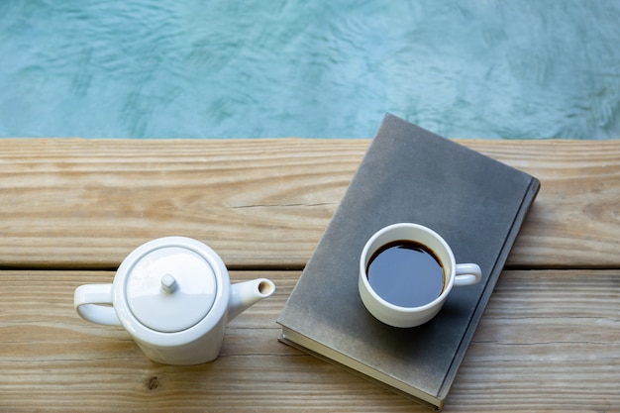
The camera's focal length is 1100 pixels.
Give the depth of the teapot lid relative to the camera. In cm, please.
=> 86.4
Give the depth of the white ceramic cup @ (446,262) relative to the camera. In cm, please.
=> 93.0
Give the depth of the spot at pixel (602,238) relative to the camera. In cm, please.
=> 102.4
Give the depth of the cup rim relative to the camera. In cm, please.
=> 91.1
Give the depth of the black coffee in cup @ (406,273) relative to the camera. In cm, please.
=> 93.8
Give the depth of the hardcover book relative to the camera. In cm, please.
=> 99.6
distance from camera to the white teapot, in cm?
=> 87.1
